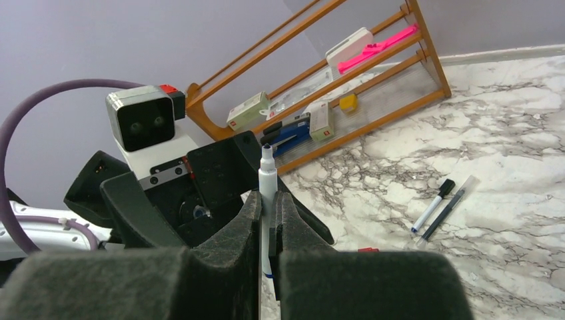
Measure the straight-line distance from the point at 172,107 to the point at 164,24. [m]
Around 0.597 m

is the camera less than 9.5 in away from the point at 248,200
Yes

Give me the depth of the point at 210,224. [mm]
Around 222 mm

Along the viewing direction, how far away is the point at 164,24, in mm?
Around 702 mm

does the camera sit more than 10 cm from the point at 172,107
Yes

